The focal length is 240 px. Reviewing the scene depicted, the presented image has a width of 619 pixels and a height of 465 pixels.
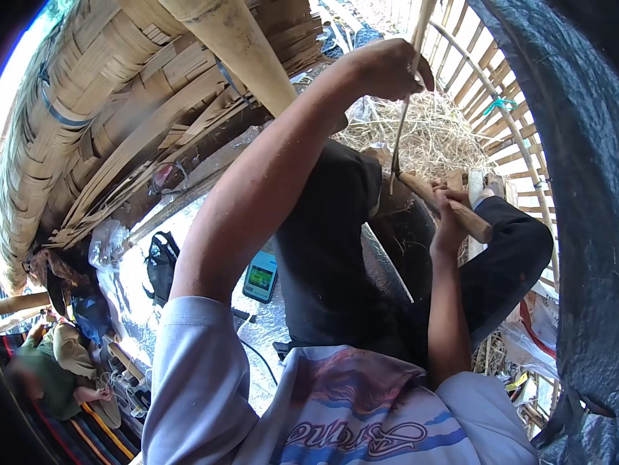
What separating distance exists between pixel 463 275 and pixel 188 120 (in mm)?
689

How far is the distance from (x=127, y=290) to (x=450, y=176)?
4.319 ft

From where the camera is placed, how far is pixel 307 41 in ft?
1.31

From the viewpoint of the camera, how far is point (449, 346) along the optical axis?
1.031ft

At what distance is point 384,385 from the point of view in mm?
275

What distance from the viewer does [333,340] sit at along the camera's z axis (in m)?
0.37

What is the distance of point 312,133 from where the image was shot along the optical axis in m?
0.18

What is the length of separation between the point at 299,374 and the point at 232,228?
0.732 ft

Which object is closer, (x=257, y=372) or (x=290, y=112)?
(x=290, y=112)

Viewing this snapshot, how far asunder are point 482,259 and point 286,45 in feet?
1.99

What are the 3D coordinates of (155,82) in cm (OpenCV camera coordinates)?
(-36.2, -33.1, 37.3)

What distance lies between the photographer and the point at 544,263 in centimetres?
27.7

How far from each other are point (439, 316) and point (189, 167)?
2.444 ft

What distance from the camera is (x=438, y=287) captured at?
35.3 cm

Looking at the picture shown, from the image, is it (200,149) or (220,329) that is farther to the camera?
(200,149)

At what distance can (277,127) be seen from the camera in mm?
174

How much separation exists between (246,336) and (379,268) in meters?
0.40

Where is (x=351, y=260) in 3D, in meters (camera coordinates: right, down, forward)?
(0.046, 0.031, 0.259)

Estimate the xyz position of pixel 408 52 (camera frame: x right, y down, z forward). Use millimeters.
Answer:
(93, -180, 171)

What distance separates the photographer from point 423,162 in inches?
38.03
